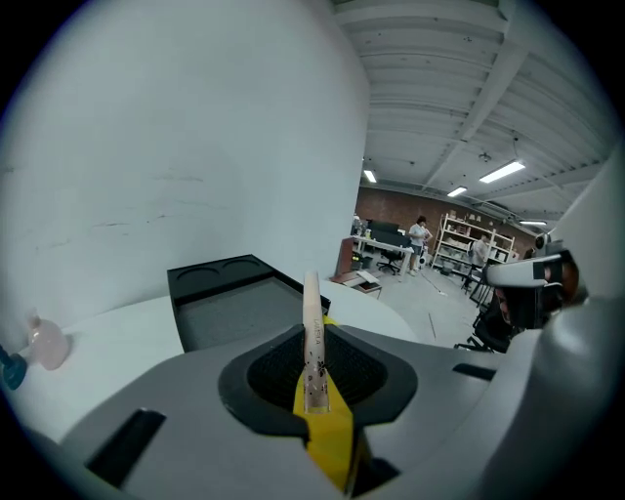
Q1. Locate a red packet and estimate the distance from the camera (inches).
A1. not in view

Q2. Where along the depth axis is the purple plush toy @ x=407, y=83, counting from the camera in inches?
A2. not in the image

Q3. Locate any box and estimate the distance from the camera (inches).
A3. x=229, y=303, 8.3 inches

